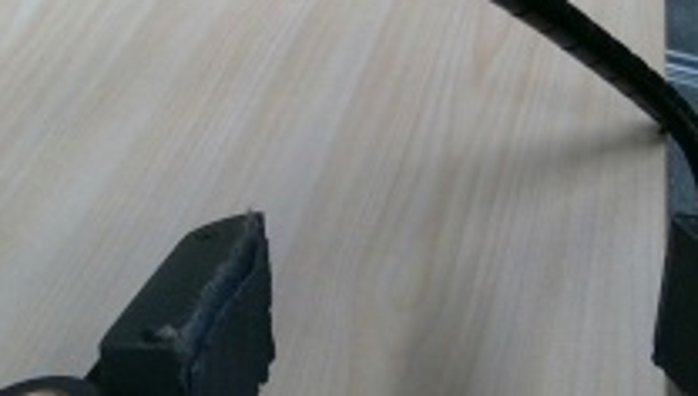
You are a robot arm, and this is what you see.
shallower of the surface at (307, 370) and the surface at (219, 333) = surface at (219, 333)
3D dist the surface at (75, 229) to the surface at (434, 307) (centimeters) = 10.1
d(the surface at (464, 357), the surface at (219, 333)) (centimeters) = 11.7
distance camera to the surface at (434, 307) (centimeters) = 19.4
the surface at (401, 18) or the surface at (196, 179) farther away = surface at (401, 18)
